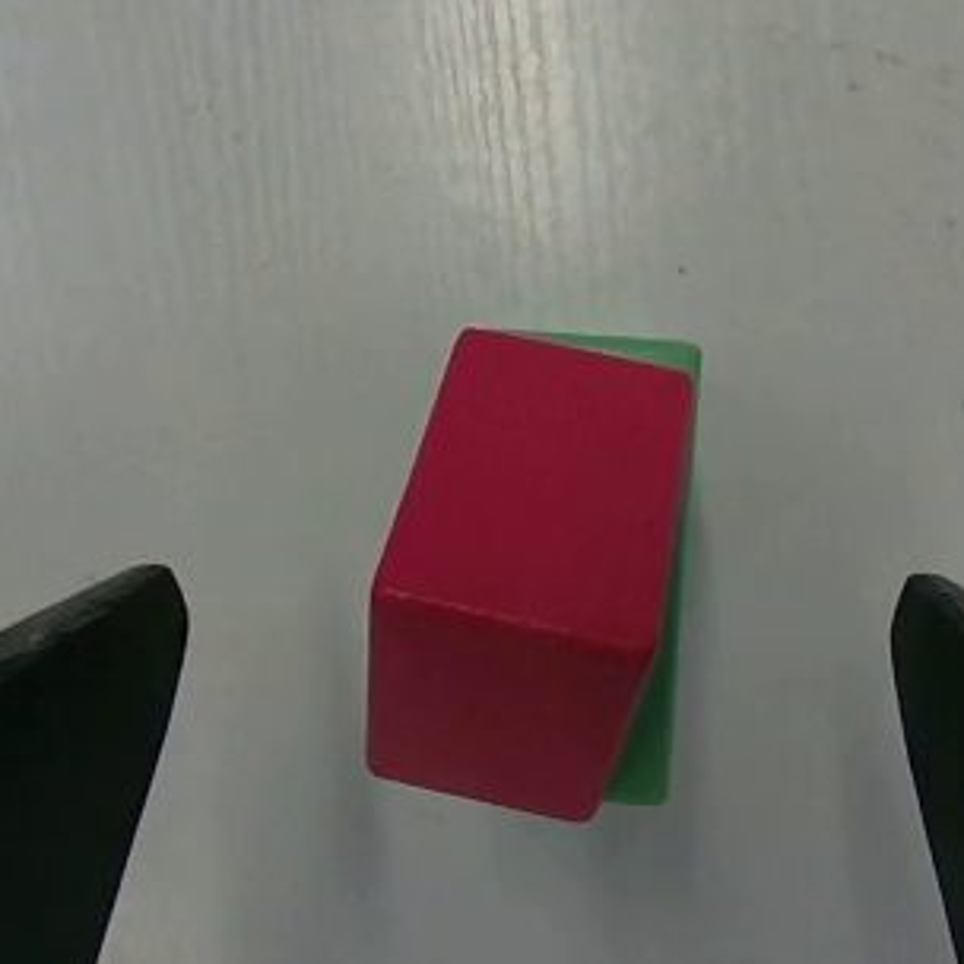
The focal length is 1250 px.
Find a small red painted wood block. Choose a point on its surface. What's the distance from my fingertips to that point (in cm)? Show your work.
Where the fingertips would meet: pixel (530, 601), depth ~ 14.9 cm
Small red painted wood block: pixel (521, 594), depth ~ 13.0 cm
Forward = object depth - fingertip depth = 13.0 - 14.9 = -1.9 cm
Right of the fingertips ~ 0.0 cm
Down from the fingertips ~ -0.3 cm
Distance = sqrt(forward**2 + right**2 + down**2) = sqrt((-1.9)**2 + 0.0**2 + (-0.3)**2) = 1.9 cm
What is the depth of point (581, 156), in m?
0.225
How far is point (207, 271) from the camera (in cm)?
22.7
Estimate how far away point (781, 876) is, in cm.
23.2
